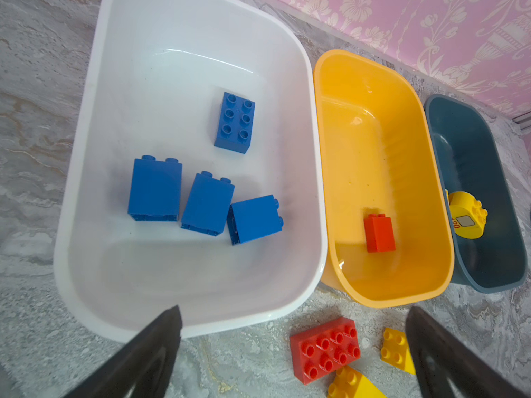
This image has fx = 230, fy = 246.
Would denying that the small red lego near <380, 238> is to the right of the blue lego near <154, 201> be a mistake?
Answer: yes
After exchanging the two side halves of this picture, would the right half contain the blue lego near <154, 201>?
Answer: yes
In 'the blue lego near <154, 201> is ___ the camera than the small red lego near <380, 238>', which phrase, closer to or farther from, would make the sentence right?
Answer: closer to
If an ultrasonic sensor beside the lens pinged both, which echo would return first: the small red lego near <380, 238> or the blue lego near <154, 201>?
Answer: the blue lego
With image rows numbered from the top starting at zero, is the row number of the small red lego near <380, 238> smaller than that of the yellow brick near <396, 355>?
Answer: yes
